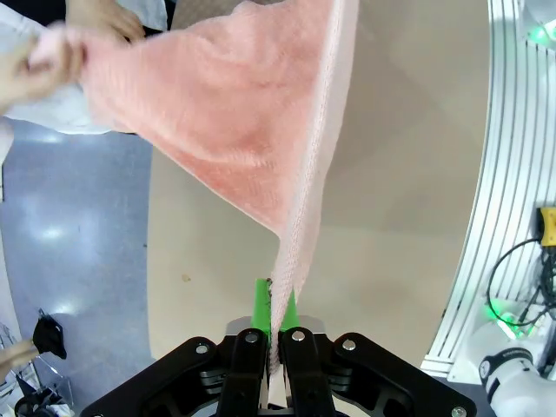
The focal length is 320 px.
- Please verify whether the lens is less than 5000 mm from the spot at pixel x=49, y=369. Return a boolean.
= true
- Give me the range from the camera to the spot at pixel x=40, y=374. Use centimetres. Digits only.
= 253.2
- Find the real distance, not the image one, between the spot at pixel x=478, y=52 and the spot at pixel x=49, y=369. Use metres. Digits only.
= 3.917
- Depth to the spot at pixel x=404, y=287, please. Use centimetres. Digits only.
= 50.3
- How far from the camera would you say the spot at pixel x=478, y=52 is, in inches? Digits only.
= 15.7
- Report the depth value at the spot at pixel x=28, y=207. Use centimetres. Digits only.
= 202.0
